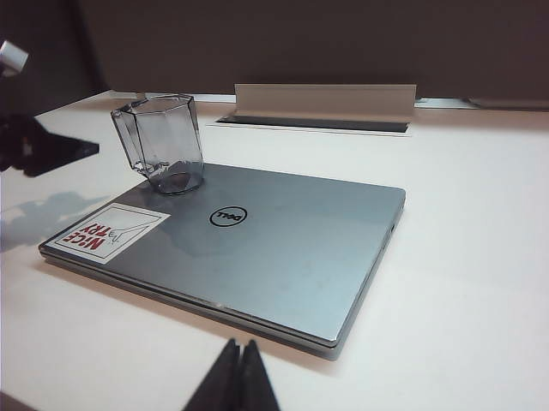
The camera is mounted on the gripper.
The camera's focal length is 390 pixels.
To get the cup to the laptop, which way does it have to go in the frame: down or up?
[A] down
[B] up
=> [A] down
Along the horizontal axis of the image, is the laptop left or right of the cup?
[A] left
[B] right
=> [B] right
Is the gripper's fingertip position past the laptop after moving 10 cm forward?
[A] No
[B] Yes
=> [A] No
